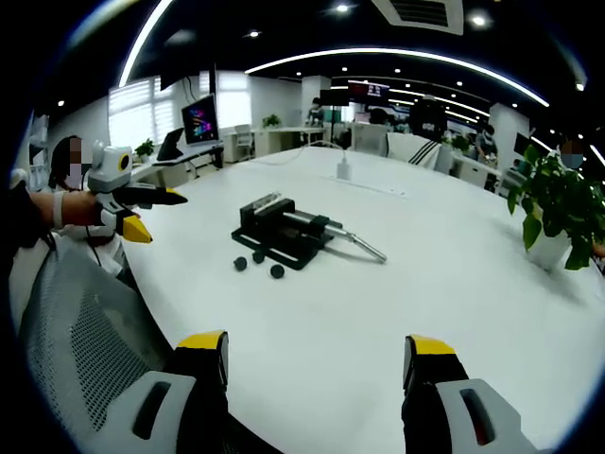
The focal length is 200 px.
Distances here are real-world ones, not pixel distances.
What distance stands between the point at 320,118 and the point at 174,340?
4.701m

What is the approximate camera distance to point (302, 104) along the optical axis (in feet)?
16.168

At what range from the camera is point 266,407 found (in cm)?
12.0

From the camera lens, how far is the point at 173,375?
7.4 cm

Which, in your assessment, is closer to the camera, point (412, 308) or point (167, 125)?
point (412, 308)

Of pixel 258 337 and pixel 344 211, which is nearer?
pixel 258 337

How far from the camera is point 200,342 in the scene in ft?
0.370

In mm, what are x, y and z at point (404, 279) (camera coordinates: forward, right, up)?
(245, 124, -53)

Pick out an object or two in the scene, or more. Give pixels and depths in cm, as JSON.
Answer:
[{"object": "stoppers", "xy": [257, 258], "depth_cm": 27.3}]

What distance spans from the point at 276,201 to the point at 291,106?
233.40 inches

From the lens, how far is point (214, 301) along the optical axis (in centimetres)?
21.5

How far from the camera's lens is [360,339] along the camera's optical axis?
0.178 m

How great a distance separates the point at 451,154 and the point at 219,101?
459.8 cm

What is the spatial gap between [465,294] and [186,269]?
15.98 inches

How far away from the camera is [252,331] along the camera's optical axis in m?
0.185

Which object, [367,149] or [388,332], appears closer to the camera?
[388,332]

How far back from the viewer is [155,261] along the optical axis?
10.65 inches

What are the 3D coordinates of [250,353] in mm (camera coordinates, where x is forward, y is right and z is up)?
(164, -59, -109)
